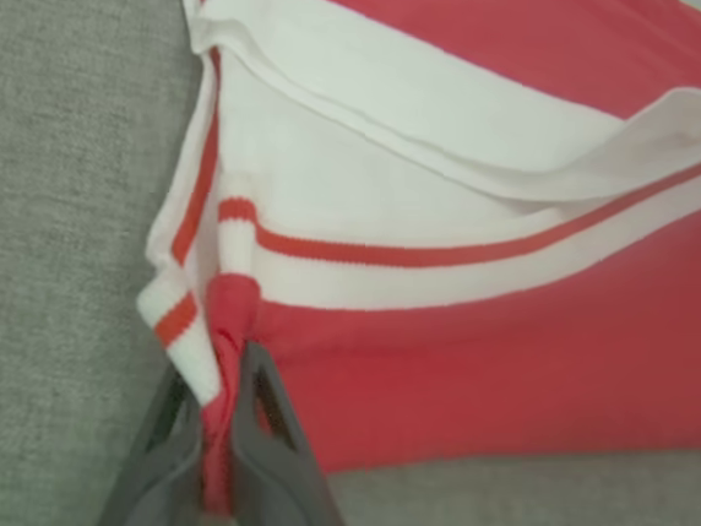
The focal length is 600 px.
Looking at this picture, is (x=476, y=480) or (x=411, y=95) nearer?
(x=476, y=480)

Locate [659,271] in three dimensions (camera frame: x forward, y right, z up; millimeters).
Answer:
(186, 84, -3)

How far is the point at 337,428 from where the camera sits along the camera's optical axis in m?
0.117

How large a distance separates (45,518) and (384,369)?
7.5 centimetres

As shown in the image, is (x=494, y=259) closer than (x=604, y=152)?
Yes

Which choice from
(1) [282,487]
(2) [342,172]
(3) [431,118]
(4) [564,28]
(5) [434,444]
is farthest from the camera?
(4) [564,28]

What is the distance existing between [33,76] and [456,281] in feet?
0.351

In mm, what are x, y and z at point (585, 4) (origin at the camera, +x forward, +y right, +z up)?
(265, 88, 98)

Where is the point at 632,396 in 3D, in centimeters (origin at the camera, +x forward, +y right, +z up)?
(16.0, 6.9, -3.4)

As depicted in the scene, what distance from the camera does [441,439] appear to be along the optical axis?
0.129 meters

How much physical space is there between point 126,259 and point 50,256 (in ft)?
0.048

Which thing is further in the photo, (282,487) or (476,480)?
(476,480)

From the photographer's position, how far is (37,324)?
0.096 m

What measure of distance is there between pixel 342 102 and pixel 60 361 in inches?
4.08

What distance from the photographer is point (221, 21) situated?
0.157 meters

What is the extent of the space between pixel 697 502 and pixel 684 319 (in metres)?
0.051

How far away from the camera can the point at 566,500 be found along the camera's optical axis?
0.446 feet

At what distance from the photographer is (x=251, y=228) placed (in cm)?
12.7

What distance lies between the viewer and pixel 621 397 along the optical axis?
0.158 meters

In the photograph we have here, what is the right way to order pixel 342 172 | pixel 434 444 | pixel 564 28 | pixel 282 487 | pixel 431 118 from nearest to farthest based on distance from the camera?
pixel 282 487
pixel 434 444
pixel 342 172
pixel 431 118
pixel 564 28

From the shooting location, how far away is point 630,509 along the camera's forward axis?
0.471 ft

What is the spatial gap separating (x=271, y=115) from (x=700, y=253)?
132mm

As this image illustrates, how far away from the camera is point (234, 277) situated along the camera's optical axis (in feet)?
0.371
